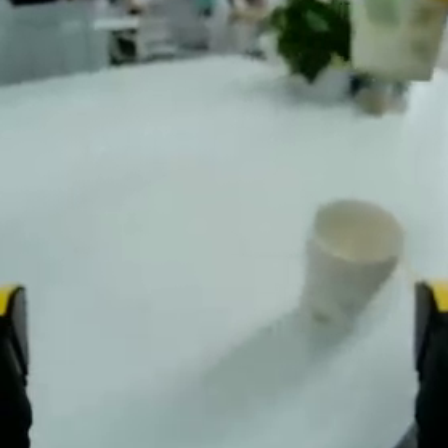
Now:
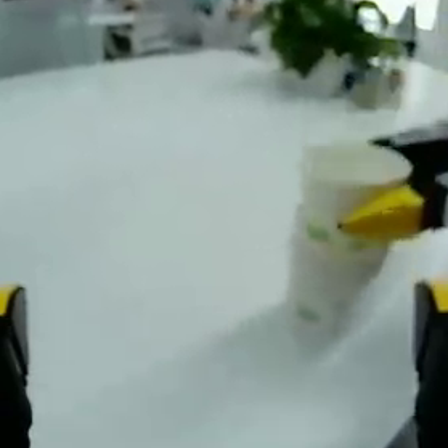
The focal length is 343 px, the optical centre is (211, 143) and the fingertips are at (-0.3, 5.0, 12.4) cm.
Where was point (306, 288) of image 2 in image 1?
[319, 293]
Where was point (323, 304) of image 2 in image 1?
[334, 306]
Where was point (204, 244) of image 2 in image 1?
[216, 252]
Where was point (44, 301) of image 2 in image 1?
[46, 305]
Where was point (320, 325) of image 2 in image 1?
[330, 326]
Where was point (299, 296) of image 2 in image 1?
[312, 301]
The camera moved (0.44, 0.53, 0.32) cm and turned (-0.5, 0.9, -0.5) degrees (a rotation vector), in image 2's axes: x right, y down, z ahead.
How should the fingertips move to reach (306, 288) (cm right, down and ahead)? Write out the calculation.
Match in image 1: (319, 293)
Lens distortion: too large to triangulate
Estimated depth ≈ 22.0 cm
Right of the camera ≈ 6.7 cm
Down from the camera ≈ 10.2 cm
From the fingertips = (right, down, depth) − fingertips = (6.7, 10.2, 22.0) − (-0.3, 5.0, 12.4) = (7.0, 5.2, 9.6) cm
Between the fingers? no
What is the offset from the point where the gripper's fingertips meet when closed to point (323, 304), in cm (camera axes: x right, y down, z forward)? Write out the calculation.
Match in image 1: (334, 306)
Lens distortion: too large to triangulate
Estimated depth ≈ 21.5 cm
Right of the camera ≈ 7.9 cm
Down from the camera ≈ 11.4 cm
From the fingertips = (right, down, depth) − fingertips = (7.9, 11.4, 21.5) − (-0.3, 5.0, 12.4) = (8.2, 6.4, 9.1) cm
Between the fingers? no
